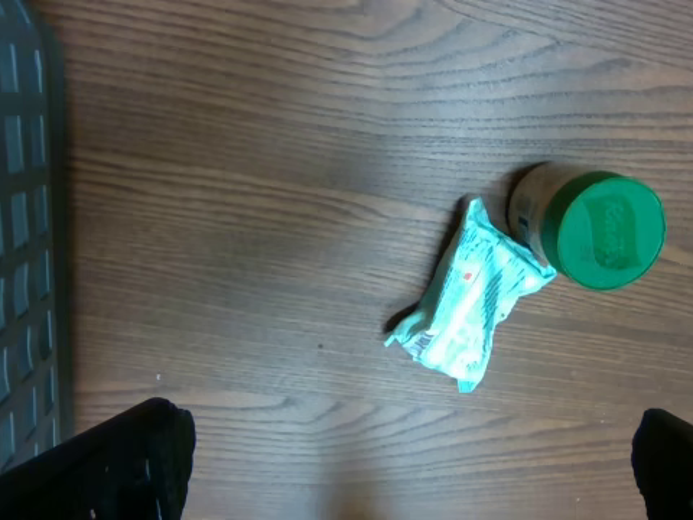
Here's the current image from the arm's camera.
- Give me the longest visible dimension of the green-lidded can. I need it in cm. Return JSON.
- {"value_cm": 9.5}
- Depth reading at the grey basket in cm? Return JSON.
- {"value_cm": 23.2}
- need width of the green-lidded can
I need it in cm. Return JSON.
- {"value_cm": 6.0}
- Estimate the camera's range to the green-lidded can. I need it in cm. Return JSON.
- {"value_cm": 25.4}
